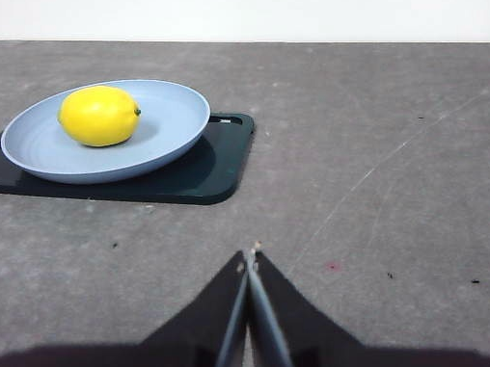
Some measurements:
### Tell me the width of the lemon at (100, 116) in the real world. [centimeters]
About 7.3 centimeters

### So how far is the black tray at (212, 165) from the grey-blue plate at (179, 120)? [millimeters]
About 83 millimeters

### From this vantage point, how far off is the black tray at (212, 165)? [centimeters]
About 40.3 centimeters

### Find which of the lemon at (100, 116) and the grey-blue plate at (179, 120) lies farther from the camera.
The grey-blue plate

